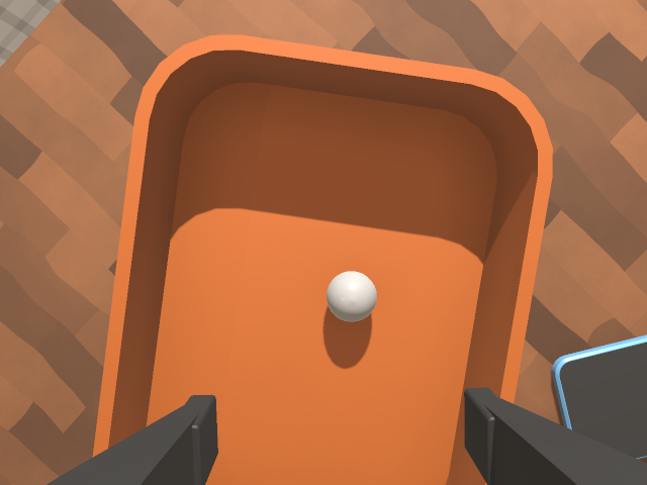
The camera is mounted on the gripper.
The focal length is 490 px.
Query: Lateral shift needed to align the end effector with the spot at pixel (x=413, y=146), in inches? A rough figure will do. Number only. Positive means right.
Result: +2
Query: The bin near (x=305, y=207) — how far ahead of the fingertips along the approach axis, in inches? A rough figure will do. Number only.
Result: 7
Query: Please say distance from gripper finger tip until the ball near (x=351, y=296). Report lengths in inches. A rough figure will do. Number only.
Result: 6
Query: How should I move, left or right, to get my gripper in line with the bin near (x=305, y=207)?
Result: left
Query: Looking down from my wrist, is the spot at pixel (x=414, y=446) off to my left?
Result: no
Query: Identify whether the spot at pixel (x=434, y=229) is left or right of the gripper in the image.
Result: right
